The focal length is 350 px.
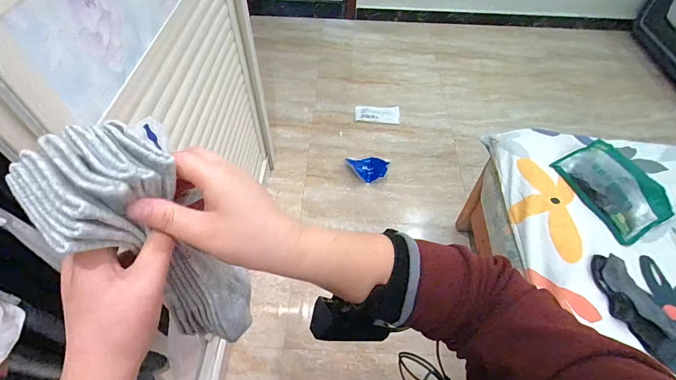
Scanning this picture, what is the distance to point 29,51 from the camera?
429mm

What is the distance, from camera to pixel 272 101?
236.2 centimetres

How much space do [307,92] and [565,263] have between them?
178.9 cm

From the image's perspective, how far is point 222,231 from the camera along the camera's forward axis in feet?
0.75

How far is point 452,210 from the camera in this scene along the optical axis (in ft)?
5.36

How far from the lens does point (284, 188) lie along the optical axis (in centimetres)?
179.1

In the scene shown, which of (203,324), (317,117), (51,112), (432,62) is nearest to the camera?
(203,324)

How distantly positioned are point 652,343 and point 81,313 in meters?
1.04

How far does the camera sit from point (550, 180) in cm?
105.4

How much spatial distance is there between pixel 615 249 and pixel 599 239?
0.138 feet

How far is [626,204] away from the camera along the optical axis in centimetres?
92.8

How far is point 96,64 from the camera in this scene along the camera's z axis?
55.4 cm

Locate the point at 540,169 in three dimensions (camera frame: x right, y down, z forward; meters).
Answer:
(0.625, -0.062, 1.081)

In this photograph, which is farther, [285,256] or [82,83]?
[82,83]

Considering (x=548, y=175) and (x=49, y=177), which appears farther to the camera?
(x=548, y=175)

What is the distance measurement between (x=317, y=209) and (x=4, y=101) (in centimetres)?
132.2

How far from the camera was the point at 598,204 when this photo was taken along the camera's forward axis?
37.62 inches

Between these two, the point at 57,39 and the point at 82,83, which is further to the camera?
the point at 82,83

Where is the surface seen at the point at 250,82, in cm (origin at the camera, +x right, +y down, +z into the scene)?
(-35.1, -43.2, 140.8)

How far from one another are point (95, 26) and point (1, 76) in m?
0.20

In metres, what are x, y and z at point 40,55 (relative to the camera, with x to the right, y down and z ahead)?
(-0.380, -0.172, 0.447)

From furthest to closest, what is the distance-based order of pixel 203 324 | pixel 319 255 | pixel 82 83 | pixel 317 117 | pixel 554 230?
pixel 317 117 > pixel 554 230 > pixel 82 83 > pixel 203 324 > pixel 319 255

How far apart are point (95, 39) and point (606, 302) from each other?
115.2 centimetres
